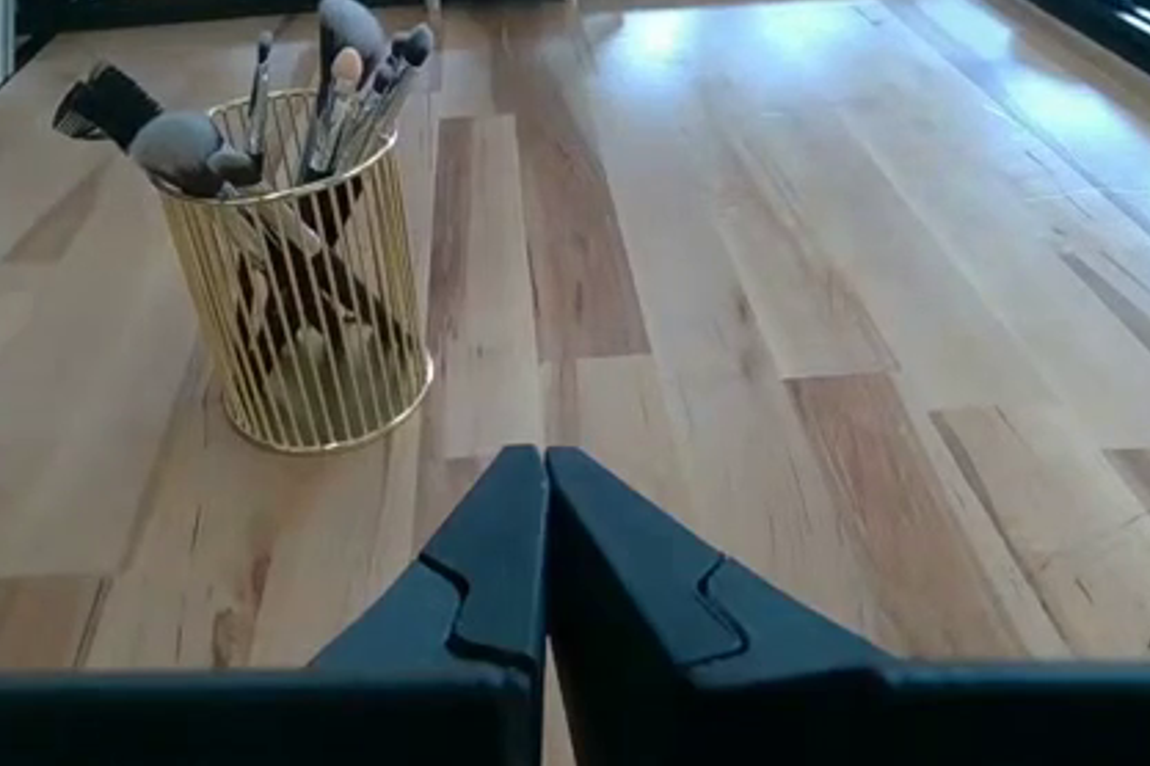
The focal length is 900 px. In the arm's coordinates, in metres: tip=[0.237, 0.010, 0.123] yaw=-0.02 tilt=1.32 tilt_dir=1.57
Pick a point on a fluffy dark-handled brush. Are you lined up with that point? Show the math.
Fluffy dark-handled brush: at (106, 108)
Where the gripper would land if it went straight down: below the picture
Gap right in the picture ≈ -0.117 m
Gap up in the picture ≈ 0.168 m
Picture right, in the arm's axes = (cos(yaw), sin(yaw)) = (cos(-0.02), sin(-0.02)) = (1.000, -0.020)
Picture up, in the arm's axes = (-sin(yaw), cos(yaw)) = (0.020, 1.000)
Move = gap right × picture right + gap up × picture up = -0.117 × (1.000, -0.020) + 0.168 × (0.020, 1.000) = (-0.114, 0.170) m
Goal = tip + move = (0.237, 0.010) + (-0.114, 0.170) = (0.123, 0.180) m
Distance to move = √((-0.114)² + 0.170²) = 0.205 m
Lined up (within 0.02 m)? 0.205 ≥ 0.02, so no
